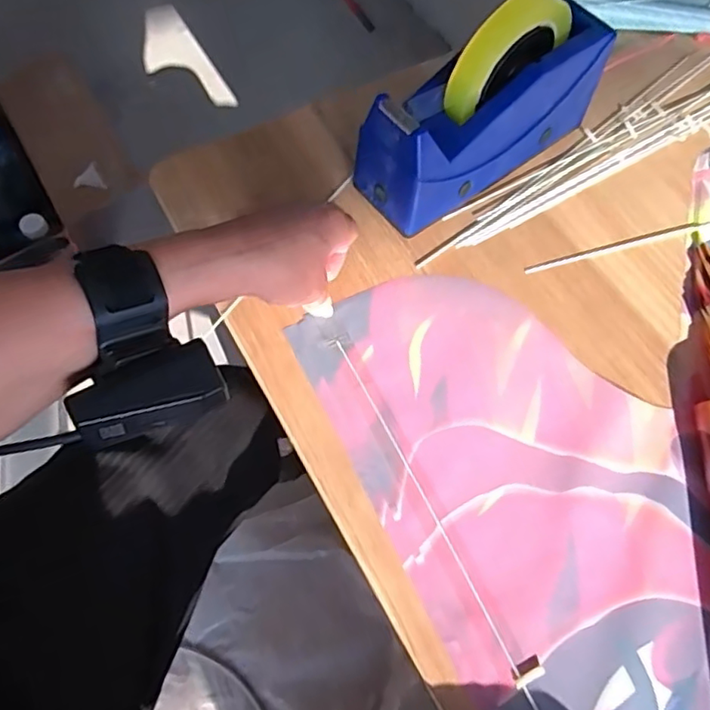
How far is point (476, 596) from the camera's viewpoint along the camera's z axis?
36.1 cm

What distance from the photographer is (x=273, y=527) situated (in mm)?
860

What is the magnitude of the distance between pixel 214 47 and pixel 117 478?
4.650 ft

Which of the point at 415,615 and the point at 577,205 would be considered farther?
the point at 577,205

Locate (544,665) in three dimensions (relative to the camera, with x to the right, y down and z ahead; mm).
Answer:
(107, 175, 345)

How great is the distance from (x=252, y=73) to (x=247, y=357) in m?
1.30

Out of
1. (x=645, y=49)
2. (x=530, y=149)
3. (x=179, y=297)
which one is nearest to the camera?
(x=179, y=297)

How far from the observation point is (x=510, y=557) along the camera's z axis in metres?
0.37

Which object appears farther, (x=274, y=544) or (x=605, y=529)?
(x=274, y=544)

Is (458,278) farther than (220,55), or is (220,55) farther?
(220,55)

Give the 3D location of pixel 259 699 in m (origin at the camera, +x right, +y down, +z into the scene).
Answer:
(-0.122, 0.441, 0.797)

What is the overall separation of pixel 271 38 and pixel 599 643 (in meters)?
1.48

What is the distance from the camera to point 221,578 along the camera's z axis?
0.84 metres

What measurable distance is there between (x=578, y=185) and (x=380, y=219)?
0.17 metres

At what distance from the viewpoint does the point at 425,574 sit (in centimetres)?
36.5

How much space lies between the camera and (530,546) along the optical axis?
372 mm

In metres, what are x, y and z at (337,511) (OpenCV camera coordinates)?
(-0.011, 0.096, 0.376)

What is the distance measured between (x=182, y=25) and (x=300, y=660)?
1.24m

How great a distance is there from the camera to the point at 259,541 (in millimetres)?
853

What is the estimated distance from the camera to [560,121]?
1.559 feet

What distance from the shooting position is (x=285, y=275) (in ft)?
1.12

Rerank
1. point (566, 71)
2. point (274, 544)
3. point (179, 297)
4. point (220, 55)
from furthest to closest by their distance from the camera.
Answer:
1. point (220, 55)
2. point (274, 544)
3. point (566, 71)
4. point (179, 297)

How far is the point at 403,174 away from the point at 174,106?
39.00 inches
